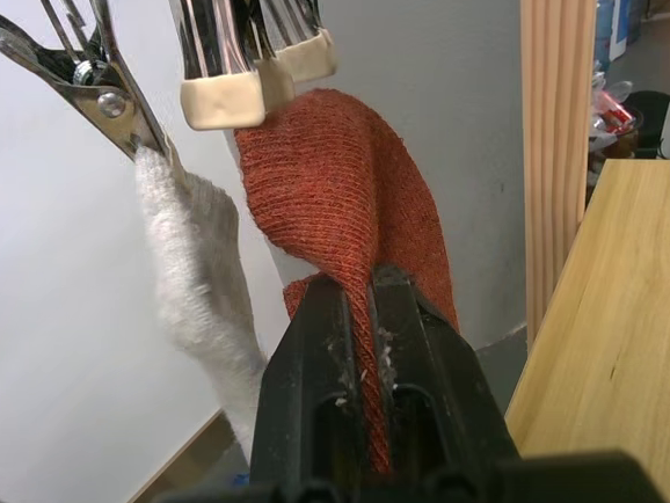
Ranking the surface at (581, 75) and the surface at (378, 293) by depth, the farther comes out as the surface at (581, 75).
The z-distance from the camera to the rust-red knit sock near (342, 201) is 0.094 metres.
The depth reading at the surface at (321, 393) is 0.064 metres.
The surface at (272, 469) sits 0.060 metres from the camera.
